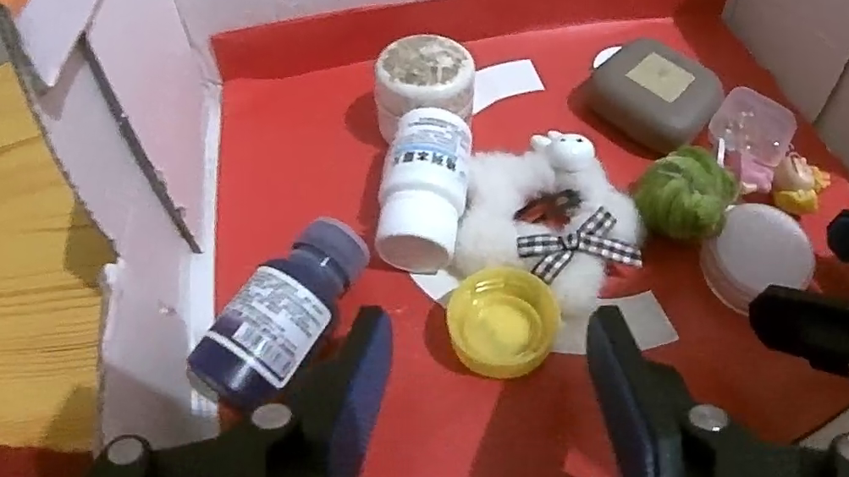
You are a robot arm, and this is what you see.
Q: In the real world, how wide is the lid seen at (504, 316)? Answer in inches.
A: In reality, the lid seen at (504, 316) is 1.2in wide.
Q: How long would a straight line from the cap seen at (419, 225) to the lid seen at (504, 316) be? Answer in inches.
A: The distance of the cap seen at (419, 225) from the lid seen at (504, 316) is about 1.3in.
Q: To pick up the cap seen at (419, 225), how wide is it across? Answer in inches.
A: The width across the cap seen at (419, 225) works out to 0.9in.
